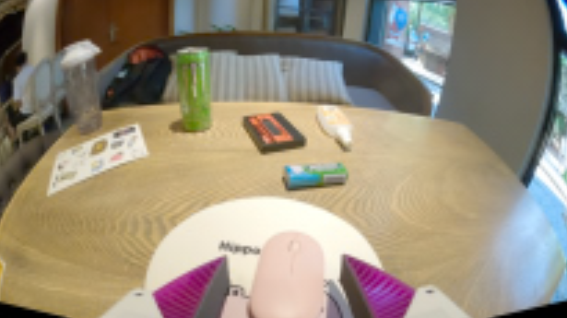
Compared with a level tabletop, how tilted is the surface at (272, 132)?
0°

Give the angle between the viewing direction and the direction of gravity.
57°

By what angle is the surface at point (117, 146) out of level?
0°

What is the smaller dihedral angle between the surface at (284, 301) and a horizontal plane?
2°

